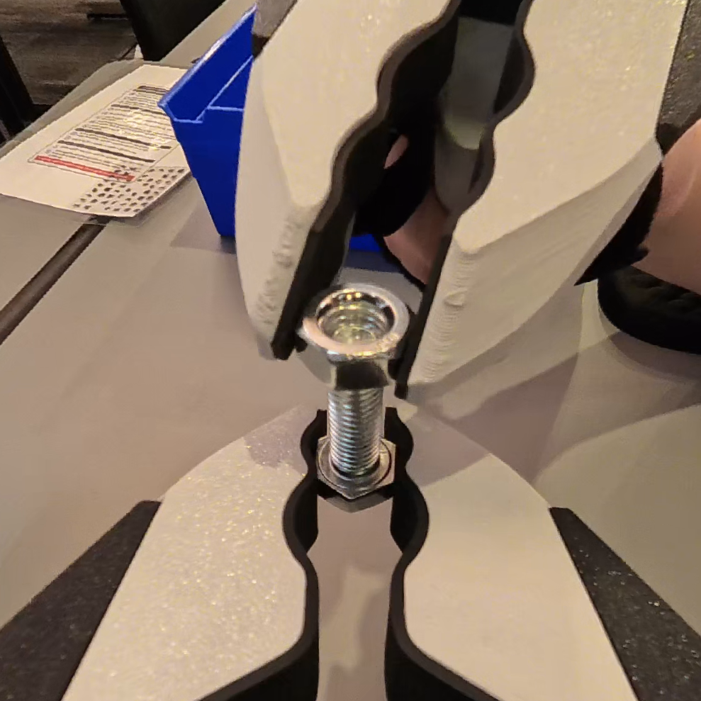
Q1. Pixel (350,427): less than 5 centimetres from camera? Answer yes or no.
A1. no

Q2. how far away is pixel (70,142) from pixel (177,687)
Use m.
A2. 0.653 metres

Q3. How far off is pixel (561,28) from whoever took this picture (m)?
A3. 0.111 metres

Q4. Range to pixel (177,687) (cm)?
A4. 6.0 centimetres

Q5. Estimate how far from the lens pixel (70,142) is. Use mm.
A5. 613 millimetres

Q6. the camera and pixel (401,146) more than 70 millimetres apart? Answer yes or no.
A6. yes

